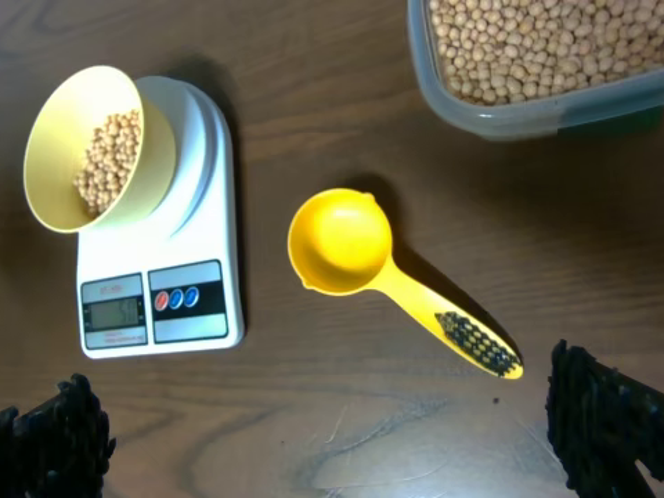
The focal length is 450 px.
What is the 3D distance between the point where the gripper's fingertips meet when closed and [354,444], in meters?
0.205

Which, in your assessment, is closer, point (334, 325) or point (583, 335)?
point (583, 335)

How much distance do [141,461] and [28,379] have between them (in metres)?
0.153

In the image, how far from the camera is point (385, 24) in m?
0.322

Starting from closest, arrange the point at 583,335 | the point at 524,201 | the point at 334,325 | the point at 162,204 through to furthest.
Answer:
the point at 583,335, the point at 524,201, the point at 334,325, the point at 162,204

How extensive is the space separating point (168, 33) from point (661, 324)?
432 mm

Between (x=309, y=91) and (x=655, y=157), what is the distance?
0.221 metres

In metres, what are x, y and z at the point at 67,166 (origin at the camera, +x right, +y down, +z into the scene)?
(-0.205, -0.064, 0.335)

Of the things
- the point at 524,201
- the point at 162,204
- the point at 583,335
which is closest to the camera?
the point at 583,335

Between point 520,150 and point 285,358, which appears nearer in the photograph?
point 520,150

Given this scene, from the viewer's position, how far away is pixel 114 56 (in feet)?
1.406

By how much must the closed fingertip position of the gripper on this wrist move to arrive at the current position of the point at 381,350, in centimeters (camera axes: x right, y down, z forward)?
(3.5, 2.9, 18.9)

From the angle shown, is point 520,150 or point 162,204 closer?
point 520,150

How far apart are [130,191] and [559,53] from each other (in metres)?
0.251

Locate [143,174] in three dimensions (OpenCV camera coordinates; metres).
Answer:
(-0.122, -0.048, 0.284)

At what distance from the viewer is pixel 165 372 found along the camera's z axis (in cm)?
34.2

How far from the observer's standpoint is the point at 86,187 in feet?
1.091

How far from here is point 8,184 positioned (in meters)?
0.457

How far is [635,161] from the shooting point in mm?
251

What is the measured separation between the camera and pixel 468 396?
0.261 m

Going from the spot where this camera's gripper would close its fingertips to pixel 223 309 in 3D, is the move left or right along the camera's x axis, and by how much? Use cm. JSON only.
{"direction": "left", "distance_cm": 7.1}

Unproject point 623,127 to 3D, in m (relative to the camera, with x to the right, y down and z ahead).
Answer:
(0.162, -0.067, 0.255)

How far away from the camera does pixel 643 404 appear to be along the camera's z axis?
7.0 centimetres

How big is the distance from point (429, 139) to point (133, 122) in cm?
21.6

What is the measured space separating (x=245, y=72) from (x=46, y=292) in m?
0.275

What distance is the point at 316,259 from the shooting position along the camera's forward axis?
28.9 centimetres

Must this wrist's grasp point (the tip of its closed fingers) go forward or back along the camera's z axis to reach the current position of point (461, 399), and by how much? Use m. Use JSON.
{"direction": "forward", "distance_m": 0.167}
